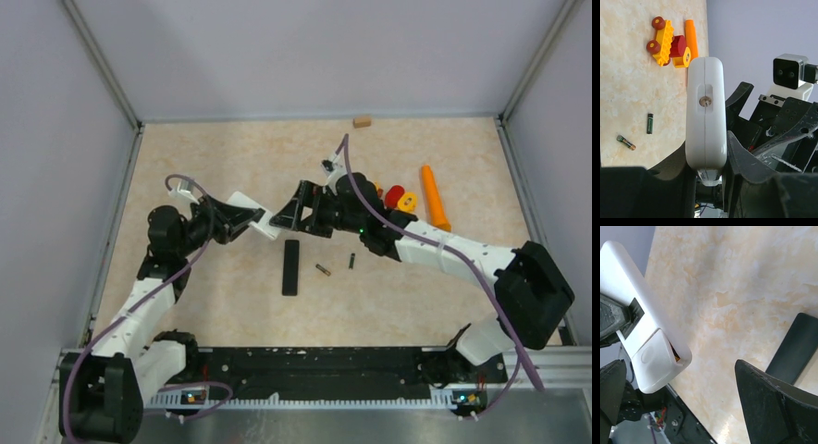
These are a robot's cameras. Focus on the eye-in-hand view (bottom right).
Is the remote at <642, 335> still farther away than 4.6 centimetres along the line the tool tip is pointing?
Options: Yes | No
No
To get my fingers lined up with the remote at <642, 335>, which way and how far do I move sideways?
Options: left: 3.0 centimetres | right: 3.0 centimetres
left: 3.0 centimetres
